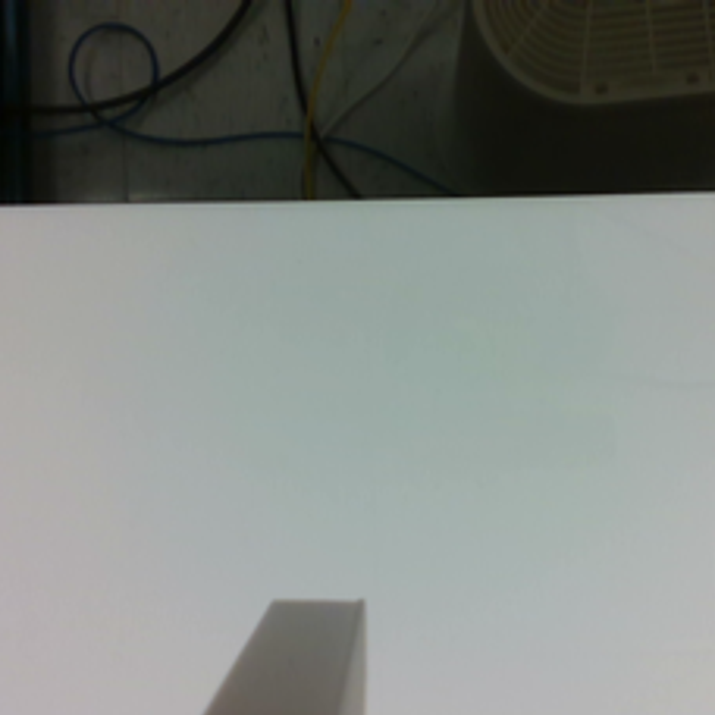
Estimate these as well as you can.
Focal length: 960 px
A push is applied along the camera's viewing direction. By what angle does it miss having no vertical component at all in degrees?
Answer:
around 85 degrees
